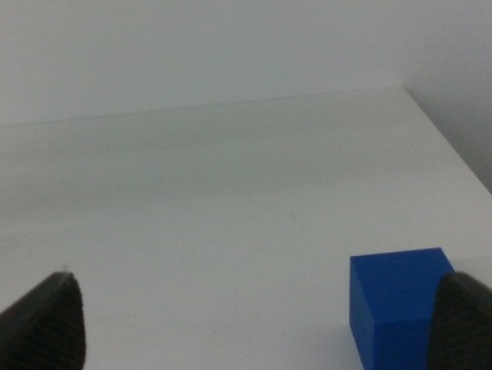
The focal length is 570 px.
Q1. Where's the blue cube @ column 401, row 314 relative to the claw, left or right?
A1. right

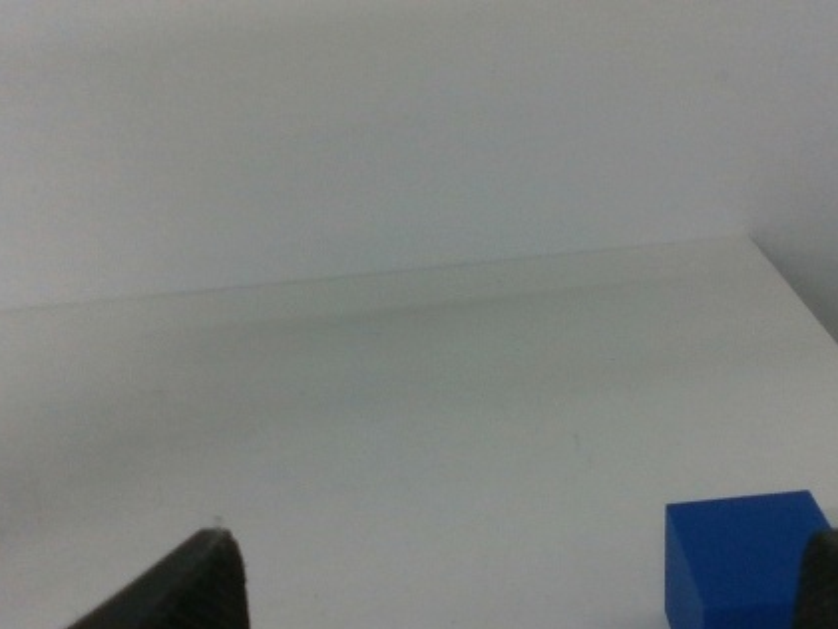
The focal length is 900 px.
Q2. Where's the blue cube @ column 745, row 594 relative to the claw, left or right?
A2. right

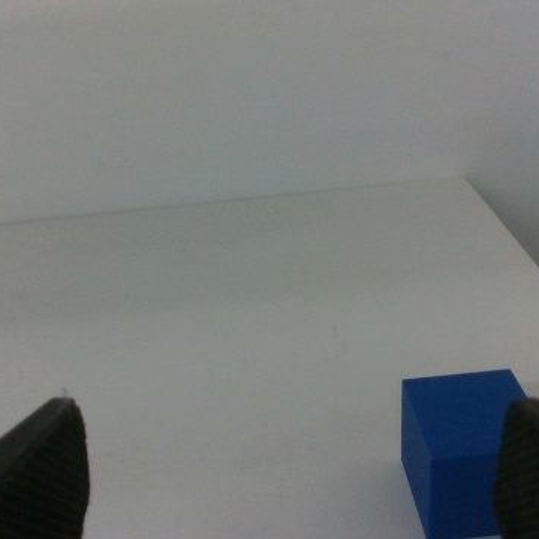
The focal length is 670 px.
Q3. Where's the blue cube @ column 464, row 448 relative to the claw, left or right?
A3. right

